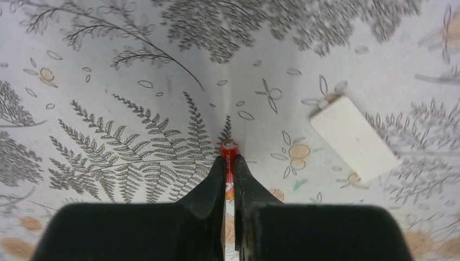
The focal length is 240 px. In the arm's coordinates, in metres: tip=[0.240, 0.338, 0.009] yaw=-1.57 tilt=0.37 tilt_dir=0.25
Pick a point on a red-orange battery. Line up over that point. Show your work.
Red-orange battery: at (229, 147)
Going straight down, the gripper lands at: (231, 157)
Error right in the picture ~ -0.002 m
Error up in the picture ~ 0.009 m
Picture right, in the arm's axes = (cos(yaw), sin(yaw)) = (cos(-1.57), sin(-1.57)) = (0.001, -1.000)
Picture up, in the arm's axes = (-sin(yaw), cos(yaw)) = (1.000, 0.001)
Move = error right * picture right + error up * picture up = -0.002 * (0.001, -1.000) + 0.009 * (1.000, 0.001) = (0.009, 0.002) m
Target = tip + move = (0.240, 0.338) + (0.009, 0.002) = (0.249, 0.340) m
Length of the move = sqrt(0.009**2 + 0.002**2) = 0.009 m
Lined up to begin with (within 0.02 m)? 0.009 < 0.02, so yes
